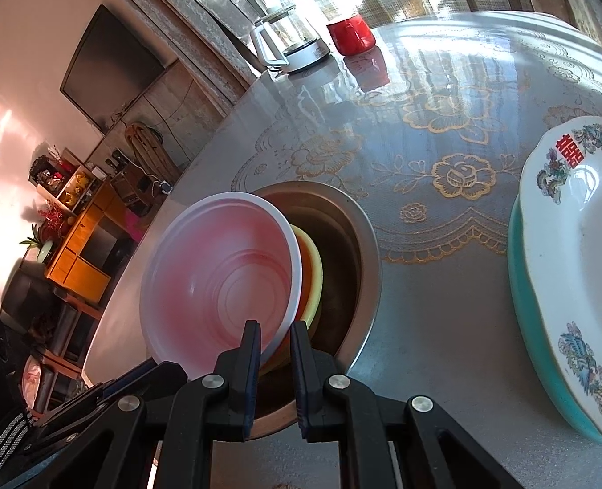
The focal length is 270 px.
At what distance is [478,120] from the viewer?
0.700 ft

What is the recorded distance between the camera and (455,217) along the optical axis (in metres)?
0.174

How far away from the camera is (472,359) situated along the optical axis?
118mm

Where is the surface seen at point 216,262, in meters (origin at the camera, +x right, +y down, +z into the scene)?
(-0.060, 0.013, 0.188)

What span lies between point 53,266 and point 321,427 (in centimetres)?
274.4

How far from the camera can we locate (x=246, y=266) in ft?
0.612

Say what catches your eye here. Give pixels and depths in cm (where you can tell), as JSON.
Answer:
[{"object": "glass kettle", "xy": [285, 42]}, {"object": "red cup", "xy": [350, 35], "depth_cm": 43.3}, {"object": "translucent pink bowl", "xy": [227, 283], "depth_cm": 19.0}, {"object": "yellow bowl", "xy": [314, 274], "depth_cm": 14.0}, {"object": "teal plate", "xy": [521, 300]}, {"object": "steel basin", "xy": [365, 256], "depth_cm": 12.9}]

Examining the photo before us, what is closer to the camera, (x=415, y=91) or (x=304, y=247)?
(x=304, y=247)

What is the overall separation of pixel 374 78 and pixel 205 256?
377 millimetres

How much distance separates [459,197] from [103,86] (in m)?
2.025

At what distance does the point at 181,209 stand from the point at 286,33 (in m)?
0.492

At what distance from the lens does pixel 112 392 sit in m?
0.117

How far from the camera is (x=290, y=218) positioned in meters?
0.196

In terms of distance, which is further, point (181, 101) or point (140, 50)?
point (181, 101)

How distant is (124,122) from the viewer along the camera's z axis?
4.997 feet

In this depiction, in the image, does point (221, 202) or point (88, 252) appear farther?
point (88, 252)

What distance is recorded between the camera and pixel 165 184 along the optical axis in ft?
5.586

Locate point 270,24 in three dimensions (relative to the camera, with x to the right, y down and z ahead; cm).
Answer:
(-5.5, -51.0, 47.9)
